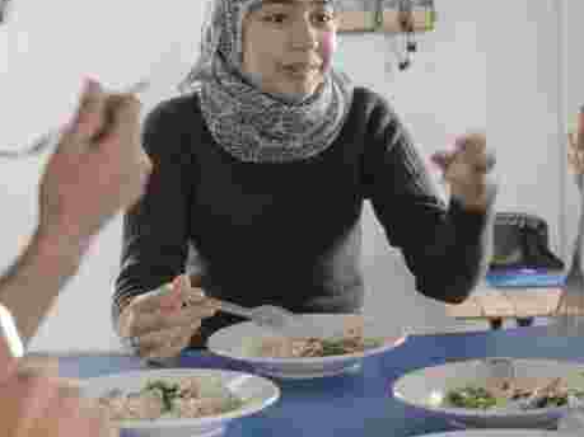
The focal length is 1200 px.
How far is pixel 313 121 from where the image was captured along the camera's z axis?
283cm

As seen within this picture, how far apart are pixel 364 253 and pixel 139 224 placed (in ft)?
6.36

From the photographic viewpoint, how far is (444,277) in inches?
107

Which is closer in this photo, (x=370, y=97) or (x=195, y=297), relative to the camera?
(x=195, y=297)

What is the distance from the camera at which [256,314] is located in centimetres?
213

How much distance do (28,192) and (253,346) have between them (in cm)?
288

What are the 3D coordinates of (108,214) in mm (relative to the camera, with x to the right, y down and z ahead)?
(-205, -5, 1386)

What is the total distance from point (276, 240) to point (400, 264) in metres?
1.82

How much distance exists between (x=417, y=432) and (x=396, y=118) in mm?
1540

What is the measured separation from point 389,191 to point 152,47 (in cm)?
204

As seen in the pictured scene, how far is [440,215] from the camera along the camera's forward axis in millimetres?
2795

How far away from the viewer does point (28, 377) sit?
86 cm

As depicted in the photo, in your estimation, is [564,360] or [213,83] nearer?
[564,360]

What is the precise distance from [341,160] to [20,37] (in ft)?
7.14

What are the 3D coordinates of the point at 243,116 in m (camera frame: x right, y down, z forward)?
(-0.11, -0.24, 2.79)

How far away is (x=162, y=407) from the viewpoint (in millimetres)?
1692

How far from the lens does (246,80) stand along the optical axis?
287 cm

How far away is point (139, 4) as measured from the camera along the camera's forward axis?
463 centimetres

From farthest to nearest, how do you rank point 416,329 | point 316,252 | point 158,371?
point 416,329, point 316,252, point 158,371

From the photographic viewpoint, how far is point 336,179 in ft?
9.36

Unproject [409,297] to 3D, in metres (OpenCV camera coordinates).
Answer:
(0.44, 0.30, 4.53)

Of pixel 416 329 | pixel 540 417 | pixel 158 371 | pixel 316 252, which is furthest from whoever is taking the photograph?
pixel 416 329

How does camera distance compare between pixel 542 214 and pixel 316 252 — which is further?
pixel 542 214
